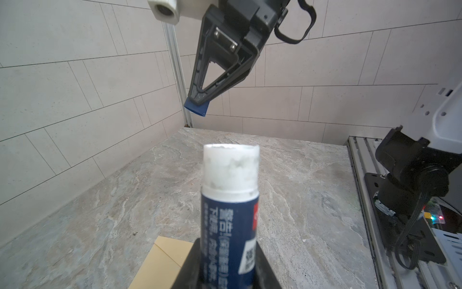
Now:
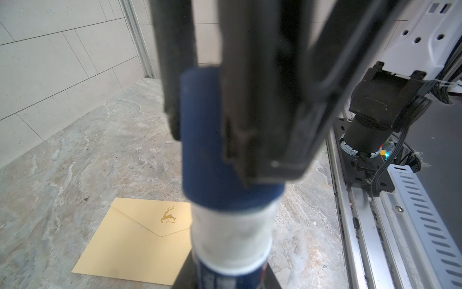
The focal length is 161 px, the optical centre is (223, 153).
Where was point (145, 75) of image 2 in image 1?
[185, 124]
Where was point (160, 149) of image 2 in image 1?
[196, 193]
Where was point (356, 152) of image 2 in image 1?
[394, 212]
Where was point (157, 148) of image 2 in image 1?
[194, 192]
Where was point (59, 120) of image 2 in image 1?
[118, 161]
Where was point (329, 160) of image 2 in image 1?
[363, 219]
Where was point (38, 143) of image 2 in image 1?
[100, 180]
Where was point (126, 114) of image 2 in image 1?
[169, 158]
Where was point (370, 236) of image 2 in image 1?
out of view
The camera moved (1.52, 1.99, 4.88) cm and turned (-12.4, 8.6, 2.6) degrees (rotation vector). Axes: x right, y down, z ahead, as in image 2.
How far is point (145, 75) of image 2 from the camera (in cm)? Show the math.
Match in image 1: (185, 124)
Lens distortion: small, but non-square pixels can throw off triangulation
Depth ≈ 75.2 cm
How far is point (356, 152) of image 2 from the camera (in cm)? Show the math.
Match in image 1: (394, 212)
Lens distortion: small, but non-square pixels can throw off triangulation
Depth ≈ 32.4 cm
